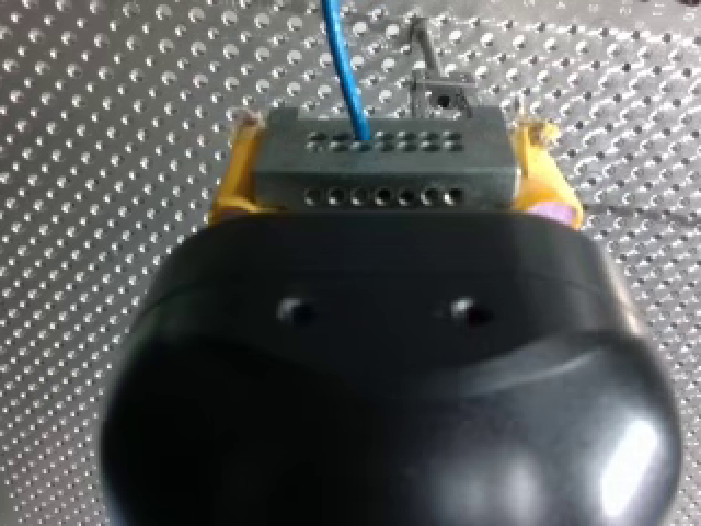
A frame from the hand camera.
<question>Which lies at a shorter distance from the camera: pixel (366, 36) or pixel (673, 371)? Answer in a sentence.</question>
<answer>For pixel (366, 36) versus pixel (673, 371), closer to the camera is pixel (366, 36).</answer>
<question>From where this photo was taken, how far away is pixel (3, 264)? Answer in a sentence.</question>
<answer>The distance between the lens and pixel (3, 264) is 50.9 centimetres.</answer>
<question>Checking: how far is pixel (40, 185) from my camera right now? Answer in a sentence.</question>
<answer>Measured from the camera, pixel (40, 185) is 47.2 centimetres away.</answer>
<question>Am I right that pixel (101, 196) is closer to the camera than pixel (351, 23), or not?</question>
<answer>No</answer>
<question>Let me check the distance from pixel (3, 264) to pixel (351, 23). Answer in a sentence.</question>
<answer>Taking depth into account, pixel (3, 264) and pixel (351, 23) are 32.2 centimetres apart.</answer>
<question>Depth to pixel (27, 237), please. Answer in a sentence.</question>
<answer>Seen from the camera, pixel (27, 237) lies at a depth of 49.6 centimetres.</answer>
